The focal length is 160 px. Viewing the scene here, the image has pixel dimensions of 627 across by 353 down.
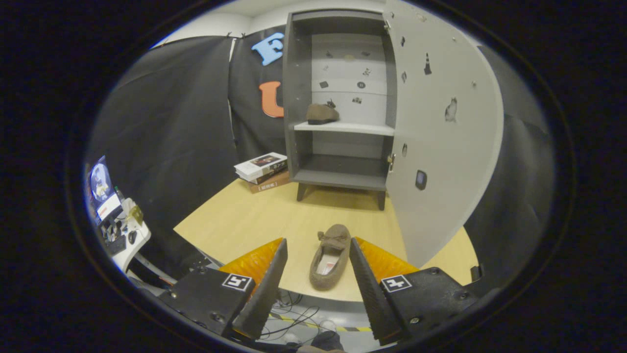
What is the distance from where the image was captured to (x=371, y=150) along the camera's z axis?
0.734 m

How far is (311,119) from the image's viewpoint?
495mm

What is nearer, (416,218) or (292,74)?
(416,218)

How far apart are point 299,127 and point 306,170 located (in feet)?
0.679

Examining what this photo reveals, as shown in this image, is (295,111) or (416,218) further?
(295,111)

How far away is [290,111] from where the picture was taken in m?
0.463

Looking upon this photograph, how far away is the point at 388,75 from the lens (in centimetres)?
48.9

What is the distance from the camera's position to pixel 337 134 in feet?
2.429

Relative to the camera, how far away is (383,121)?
648 millimetres

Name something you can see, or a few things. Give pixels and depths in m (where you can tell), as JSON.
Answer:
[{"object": "tabletop", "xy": [235, 220], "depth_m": 0.541}, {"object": "small white desk", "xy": [132, 240]}]

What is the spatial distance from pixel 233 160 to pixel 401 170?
3.688 ft

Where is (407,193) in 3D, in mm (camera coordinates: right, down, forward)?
(211, 29, 342)

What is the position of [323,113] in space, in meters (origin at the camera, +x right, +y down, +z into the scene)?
(0.014, -0.263, 0.491)

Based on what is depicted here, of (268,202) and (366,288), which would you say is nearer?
(366,288)

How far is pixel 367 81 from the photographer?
1.844ft

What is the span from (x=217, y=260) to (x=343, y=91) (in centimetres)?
88.6

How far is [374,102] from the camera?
2.002ft

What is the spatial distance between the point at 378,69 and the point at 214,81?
3.414 feet
